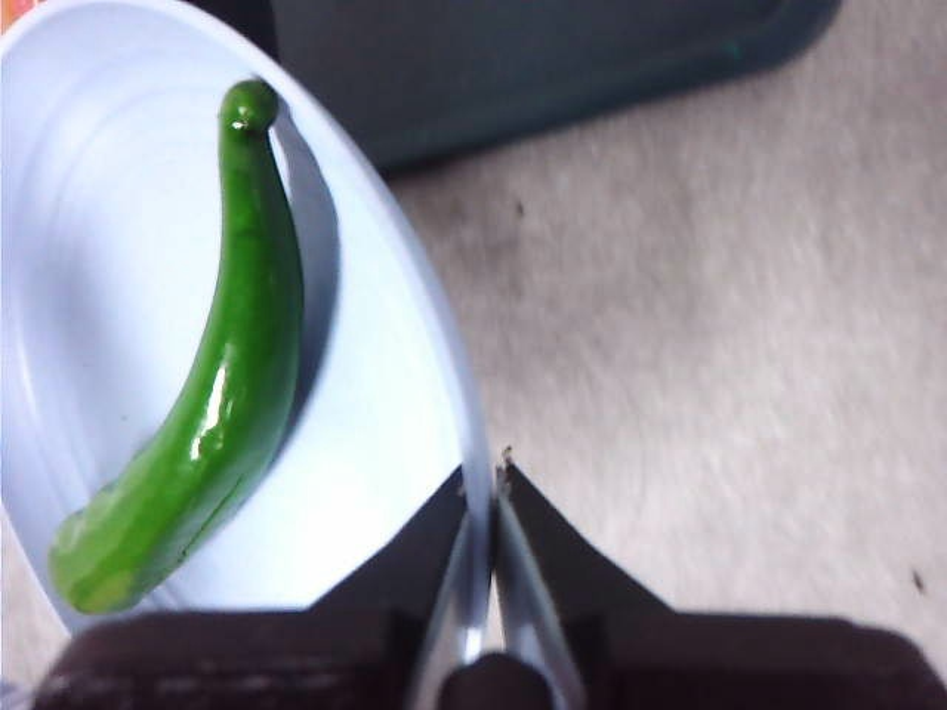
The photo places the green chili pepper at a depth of 6.1 inches.
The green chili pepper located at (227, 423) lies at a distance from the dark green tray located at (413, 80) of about 6.0 inches.
